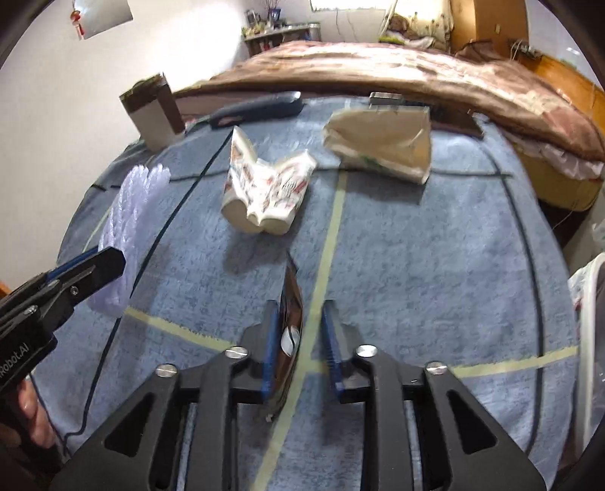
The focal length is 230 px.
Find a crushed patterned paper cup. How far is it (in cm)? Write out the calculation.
Position in the image: (265, 193)
Endpoints: (227, 174), (302, 200)
Apparent span = √((302 − 227)² + (200 − 174)²) = 79 px
Actual span ≈ 5.3 cm
Depth = focal length × actual span ÷ apparent span = 230 × 5.3 ÷ 79 = 15.4 cm
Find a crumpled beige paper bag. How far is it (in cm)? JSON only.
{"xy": [382, 144], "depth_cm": 16.5}
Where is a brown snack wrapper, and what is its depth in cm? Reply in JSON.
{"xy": [289, 321], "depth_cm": 11.5}
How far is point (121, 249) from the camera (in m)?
0.114
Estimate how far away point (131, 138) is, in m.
1.001
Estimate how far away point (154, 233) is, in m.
0.197
